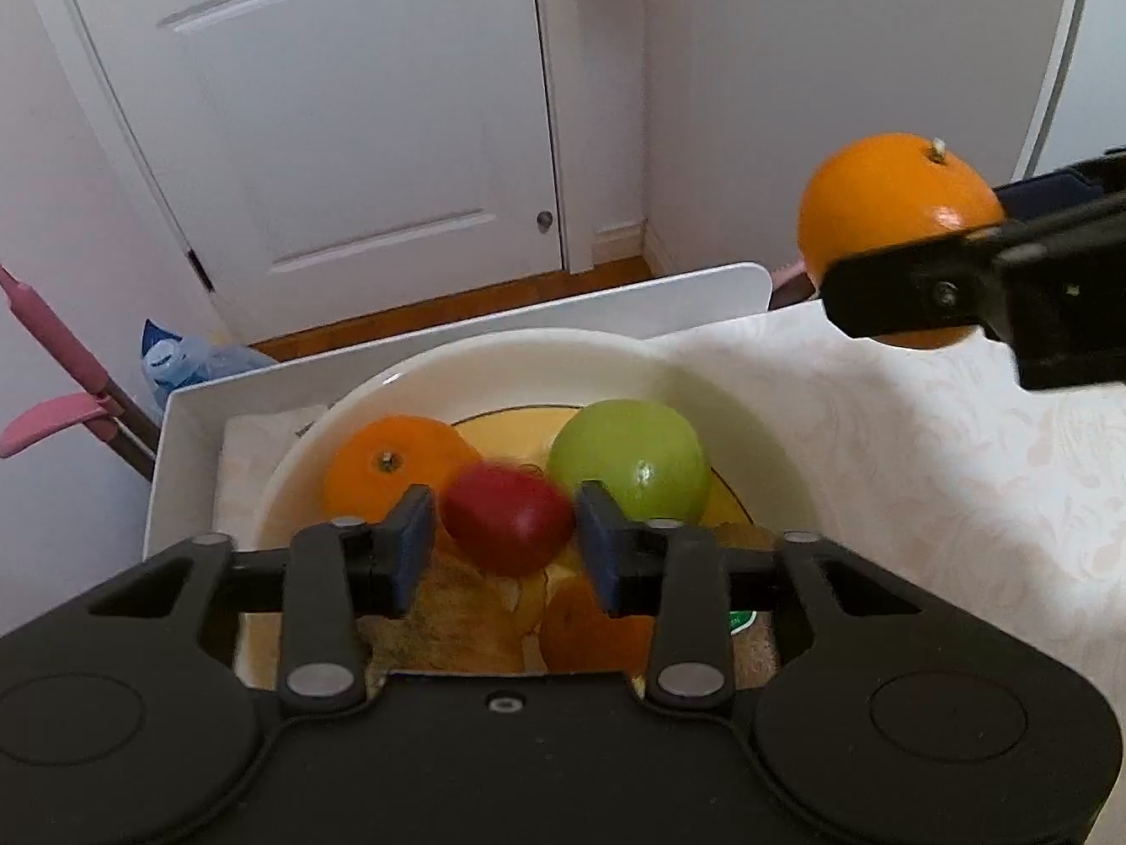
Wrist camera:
Distance between the small orange near (393, 461) and the cream bowl near (730, 405) please
Give it in millimeters.
120 mm

Hey, which is nearer the camera, the green apple or the floral tablecloth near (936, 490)?
the green apple

the blurred red fruit, width
Give it in millimeters.
30 mm

